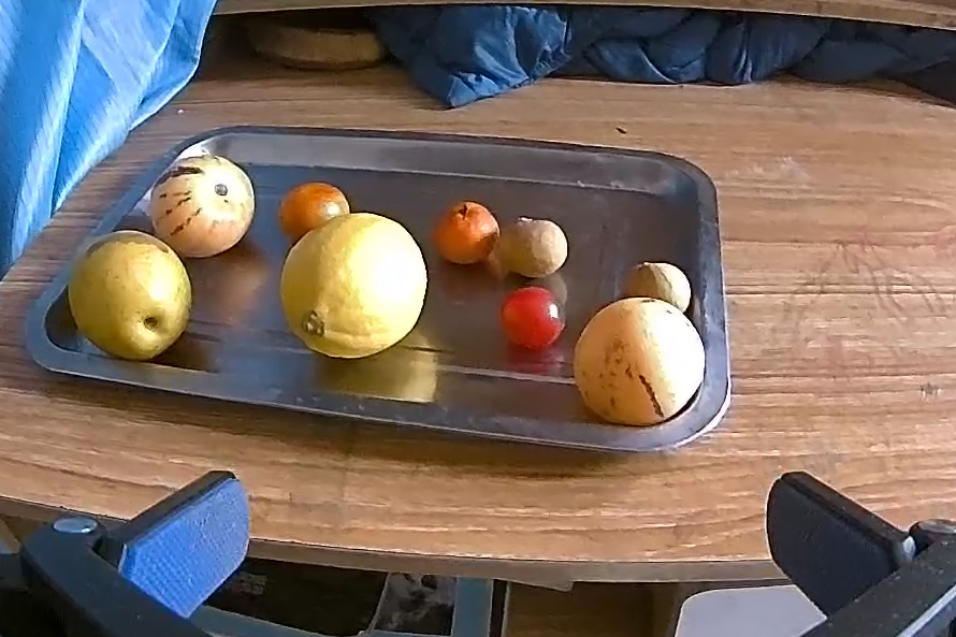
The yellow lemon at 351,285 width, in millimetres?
Something like 58 millimetres.
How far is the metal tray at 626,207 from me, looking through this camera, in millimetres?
Maybe 400 millimetres.
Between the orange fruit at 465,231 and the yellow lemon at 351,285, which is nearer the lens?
The yellow lemon is nearer.
